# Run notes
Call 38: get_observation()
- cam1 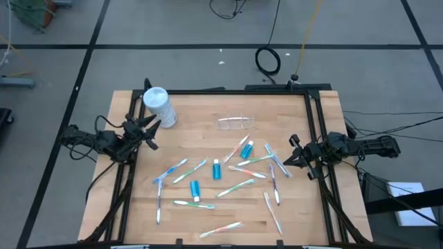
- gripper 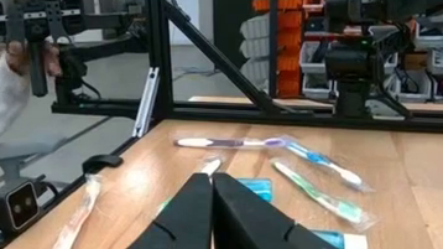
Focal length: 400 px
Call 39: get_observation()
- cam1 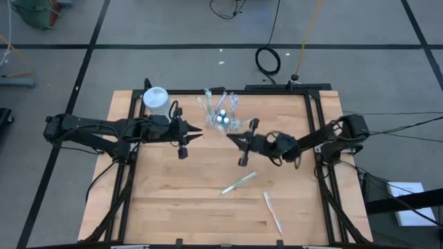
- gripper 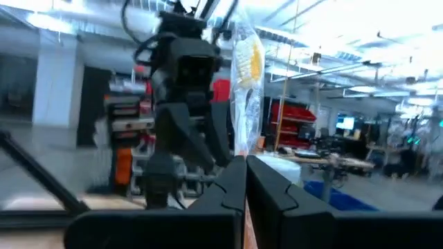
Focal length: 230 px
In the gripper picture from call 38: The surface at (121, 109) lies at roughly 818 millimetres from the camera.
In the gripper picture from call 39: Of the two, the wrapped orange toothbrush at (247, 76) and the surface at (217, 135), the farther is the surface at (217, 135).
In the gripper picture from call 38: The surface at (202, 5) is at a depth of 5014 millimetres.
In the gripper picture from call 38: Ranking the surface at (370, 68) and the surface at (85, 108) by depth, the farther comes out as the surface at (85, 108).
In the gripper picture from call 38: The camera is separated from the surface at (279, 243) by 69 millimetres.
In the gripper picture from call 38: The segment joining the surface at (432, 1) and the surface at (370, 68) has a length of 182 millimetres.
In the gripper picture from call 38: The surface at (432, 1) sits 526 millimetres from the camera.
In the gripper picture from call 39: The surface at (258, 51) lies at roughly 122 millimetres from the camera.
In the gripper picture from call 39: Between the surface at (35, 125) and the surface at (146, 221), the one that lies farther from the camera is the surface at (35, 125).
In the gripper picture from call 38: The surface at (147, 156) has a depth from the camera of 643 millimetres.
